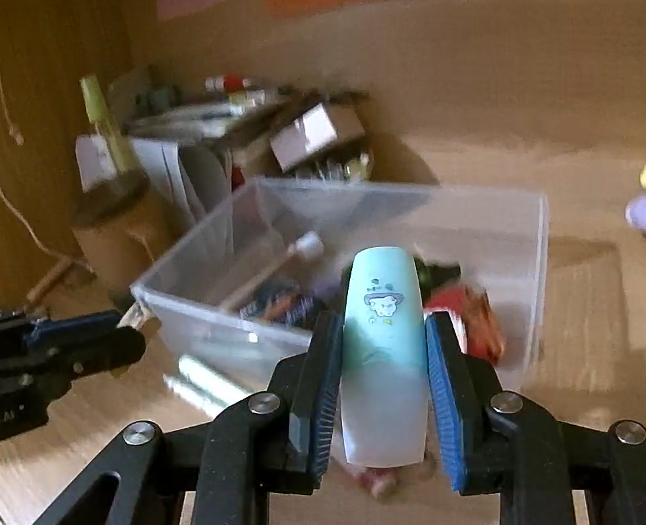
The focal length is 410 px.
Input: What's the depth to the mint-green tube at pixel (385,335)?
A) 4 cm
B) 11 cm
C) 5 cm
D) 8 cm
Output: B
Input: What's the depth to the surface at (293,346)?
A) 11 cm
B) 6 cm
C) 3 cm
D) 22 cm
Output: D
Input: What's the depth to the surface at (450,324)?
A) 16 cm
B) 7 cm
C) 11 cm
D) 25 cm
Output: C
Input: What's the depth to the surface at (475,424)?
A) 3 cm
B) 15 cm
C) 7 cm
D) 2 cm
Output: C
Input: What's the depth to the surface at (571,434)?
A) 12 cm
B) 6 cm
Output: B
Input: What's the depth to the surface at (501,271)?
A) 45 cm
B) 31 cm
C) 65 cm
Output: B
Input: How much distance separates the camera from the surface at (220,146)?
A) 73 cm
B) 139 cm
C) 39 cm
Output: C
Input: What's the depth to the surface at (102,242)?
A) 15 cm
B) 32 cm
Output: B
